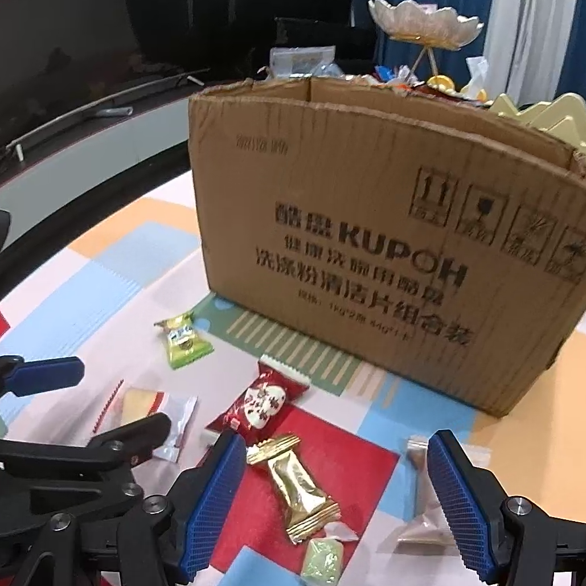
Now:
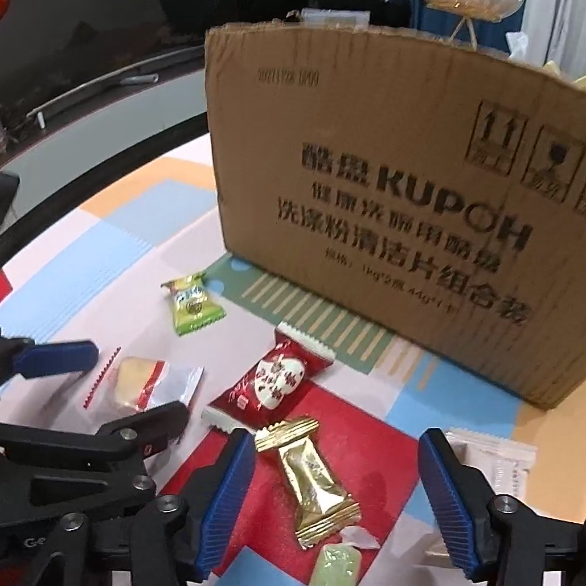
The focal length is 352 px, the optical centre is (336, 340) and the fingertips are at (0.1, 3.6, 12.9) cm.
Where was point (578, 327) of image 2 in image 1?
[516, 345]
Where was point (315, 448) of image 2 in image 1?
[298, 459]
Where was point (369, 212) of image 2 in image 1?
[333, 260]
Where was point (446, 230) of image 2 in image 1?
[397, 272]
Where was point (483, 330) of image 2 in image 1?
[435, 353]
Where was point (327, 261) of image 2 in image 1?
[300, 300]
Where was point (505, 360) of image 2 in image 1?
[458, 376]
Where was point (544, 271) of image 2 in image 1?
[481, 301]
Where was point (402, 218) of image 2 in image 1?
[361, 264]
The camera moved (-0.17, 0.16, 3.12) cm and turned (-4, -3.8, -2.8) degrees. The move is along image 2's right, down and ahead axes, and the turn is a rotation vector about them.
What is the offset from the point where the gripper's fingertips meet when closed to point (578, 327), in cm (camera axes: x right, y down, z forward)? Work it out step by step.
In image 1: (516, 345)
Lens distortion: too large to triangulate
Estimated depth ≈ 12.3 cm
Right of the camera ≈ 10.2 cm
Down from the camera ≈ -0.5 cm
From the fingertips = (right, down, depth) - fingertips = (10.2, -0.5, 12.3) - (0.1, 3.6, 12.9) = (10.1, -4.1, -0.6) cm
Between the fingers? no
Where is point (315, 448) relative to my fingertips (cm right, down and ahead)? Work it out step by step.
In image 1: (298, 459)
Lens distortion: too large to triangulate
Estimated depth ≈ 14.4 cm
Right of the camera ≈ -0.9 cm
Down from the camera ≈ 4.6 cm
From the fingertips = (right, down, depth) - fingertips = (-0.9, 4.6, 14.4) - (0.1, 3.6, 12.9) = (-1.0, 1.0, 1.5) cm
Between the fingers? maybe
